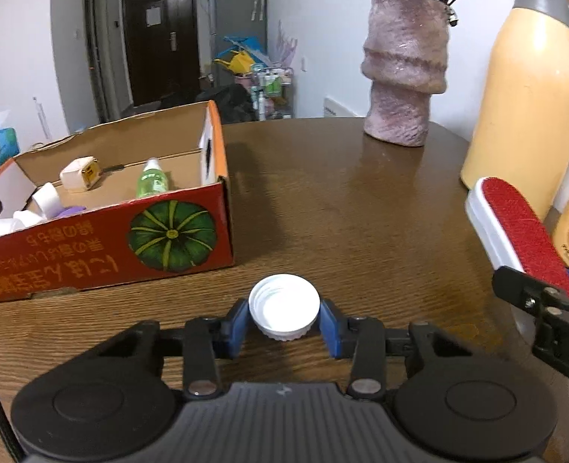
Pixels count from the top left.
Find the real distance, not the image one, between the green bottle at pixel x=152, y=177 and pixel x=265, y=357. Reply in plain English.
I'd say 19.3 centimetres.

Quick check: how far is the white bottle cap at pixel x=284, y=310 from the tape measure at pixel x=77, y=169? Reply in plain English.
My estimate is 31.1 centimetres.

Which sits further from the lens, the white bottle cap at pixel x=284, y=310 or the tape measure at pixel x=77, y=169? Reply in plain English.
the tape measure

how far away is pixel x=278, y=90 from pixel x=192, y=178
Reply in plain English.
~157.5 centimetres

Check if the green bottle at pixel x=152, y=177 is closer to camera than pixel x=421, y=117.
yes

